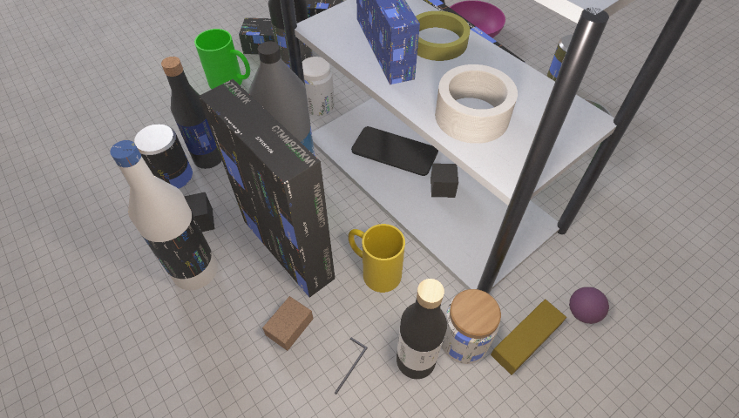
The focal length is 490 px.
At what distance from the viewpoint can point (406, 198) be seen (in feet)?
2.997

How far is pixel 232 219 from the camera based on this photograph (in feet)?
2.963

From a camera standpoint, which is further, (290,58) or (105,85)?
(105,85)

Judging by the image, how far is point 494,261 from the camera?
0.683 m

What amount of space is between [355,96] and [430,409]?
67.4cm

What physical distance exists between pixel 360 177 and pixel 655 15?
935 millimetres

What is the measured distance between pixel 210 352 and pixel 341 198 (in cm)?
35.0

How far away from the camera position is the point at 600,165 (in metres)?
0.729

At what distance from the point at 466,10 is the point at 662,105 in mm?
509

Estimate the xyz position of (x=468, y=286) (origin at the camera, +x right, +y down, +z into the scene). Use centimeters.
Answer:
(16.2, 12.7, 80.8)

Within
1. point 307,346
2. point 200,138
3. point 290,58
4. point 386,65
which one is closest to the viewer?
point 386,65

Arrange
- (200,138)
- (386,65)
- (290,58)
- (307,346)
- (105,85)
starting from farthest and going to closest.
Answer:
(105,85) > (200,138) > (290,58) > (307,346) > (386,65)

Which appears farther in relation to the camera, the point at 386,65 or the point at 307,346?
the point at 307,346

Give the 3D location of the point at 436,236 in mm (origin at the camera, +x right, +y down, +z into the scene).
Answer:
(117, 48, 864)

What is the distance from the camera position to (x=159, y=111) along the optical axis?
107.1cm

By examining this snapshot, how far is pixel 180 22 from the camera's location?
1.262 meters

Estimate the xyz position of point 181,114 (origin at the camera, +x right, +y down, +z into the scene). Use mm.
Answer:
(-326, -164, 859)

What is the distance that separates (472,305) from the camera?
26.79 inches

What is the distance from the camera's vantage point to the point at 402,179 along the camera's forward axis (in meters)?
0.939

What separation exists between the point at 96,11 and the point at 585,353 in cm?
138.4

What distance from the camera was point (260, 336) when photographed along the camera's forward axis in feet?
2.532

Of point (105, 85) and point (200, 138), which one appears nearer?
point (200, 138)

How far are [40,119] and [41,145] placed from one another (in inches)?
3.24
